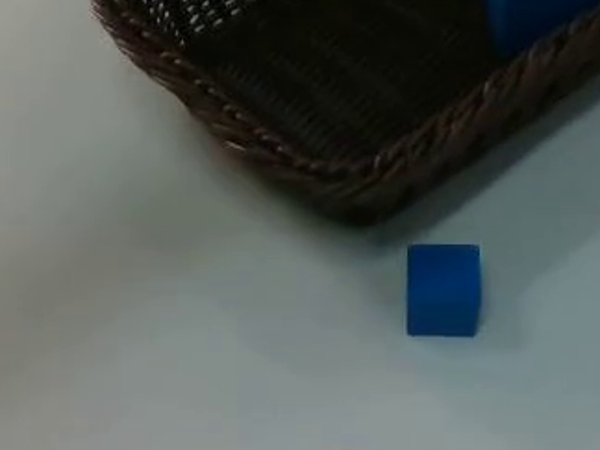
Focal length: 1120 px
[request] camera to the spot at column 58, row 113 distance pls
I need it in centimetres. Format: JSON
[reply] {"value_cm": 56}
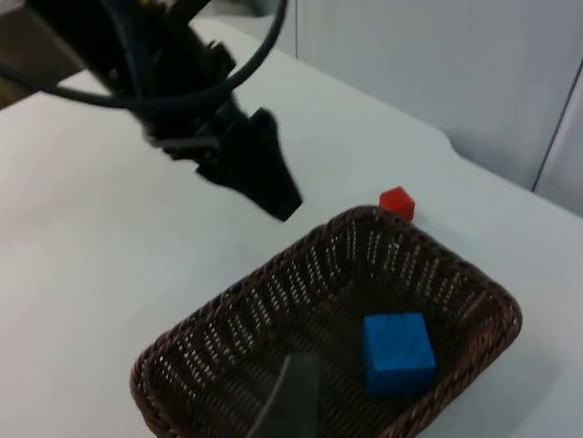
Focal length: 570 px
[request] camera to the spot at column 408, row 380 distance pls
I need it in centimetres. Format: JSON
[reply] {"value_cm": 46}
